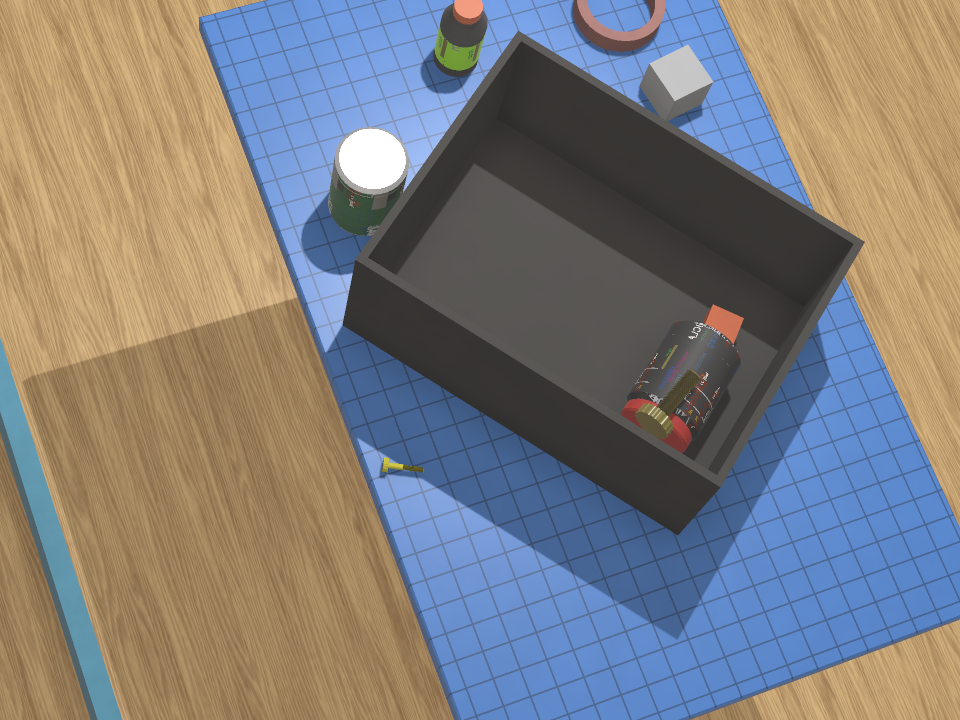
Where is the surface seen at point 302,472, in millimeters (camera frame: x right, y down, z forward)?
(-243, 154, 2681)

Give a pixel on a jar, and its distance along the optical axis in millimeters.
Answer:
(669,368), 1940 millimeters

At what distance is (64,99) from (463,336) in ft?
3.917

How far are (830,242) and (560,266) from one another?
28.5 cm

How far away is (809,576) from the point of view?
1968 mm

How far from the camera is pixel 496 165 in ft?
6.809

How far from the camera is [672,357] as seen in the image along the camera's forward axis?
1946 millimetres

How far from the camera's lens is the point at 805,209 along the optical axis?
1.918 metres

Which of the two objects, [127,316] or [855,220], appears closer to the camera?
[127,316]

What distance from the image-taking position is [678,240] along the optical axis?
207.4 centimetres

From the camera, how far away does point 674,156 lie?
1.961m

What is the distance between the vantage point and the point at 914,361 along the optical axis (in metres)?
2.866

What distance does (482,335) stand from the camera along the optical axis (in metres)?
1.825

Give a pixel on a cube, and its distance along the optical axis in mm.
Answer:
[676,83], 2085 mm

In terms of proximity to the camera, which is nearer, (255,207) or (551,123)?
(551,123)

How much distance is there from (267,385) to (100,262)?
0.294 m

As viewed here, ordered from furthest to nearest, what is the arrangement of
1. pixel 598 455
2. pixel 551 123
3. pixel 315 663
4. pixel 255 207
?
1. pixel 255 207
2. pixel 315 663
3. pixel 551 123
4. pixel 598 455

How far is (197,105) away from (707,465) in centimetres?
117.4

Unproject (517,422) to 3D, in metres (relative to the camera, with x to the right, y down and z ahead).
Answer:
(0.037, 0.062, 1.949)
